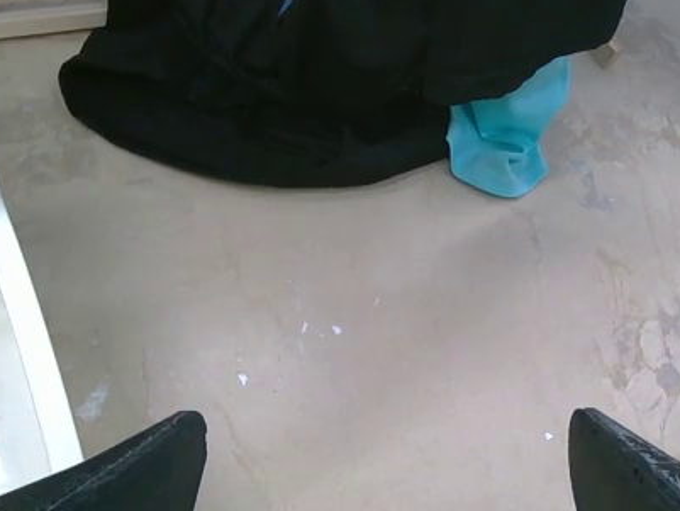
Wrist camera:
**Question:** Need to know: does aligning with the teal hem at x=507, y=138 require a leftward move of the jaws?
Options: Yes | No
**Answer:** No

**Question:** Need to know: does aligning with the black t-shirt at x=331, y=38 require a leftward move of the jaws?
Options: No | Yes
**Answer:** Yes

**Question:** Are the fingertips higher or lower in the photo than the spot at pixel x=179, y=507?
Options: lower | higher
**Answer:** higher

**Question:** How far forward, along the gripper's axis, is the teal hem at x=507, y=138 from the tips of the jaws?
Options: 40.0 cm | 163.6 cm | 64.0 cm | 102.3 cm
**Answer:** 40.0 cm

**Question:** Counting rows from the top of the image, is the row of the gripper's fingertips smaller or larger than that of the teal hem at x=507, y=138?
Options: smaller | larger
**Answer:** larger

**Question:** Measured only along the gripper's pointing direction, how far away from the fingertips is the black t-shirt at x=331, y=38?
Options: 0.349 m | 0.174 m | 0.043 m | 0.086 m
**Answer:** 0.349 m

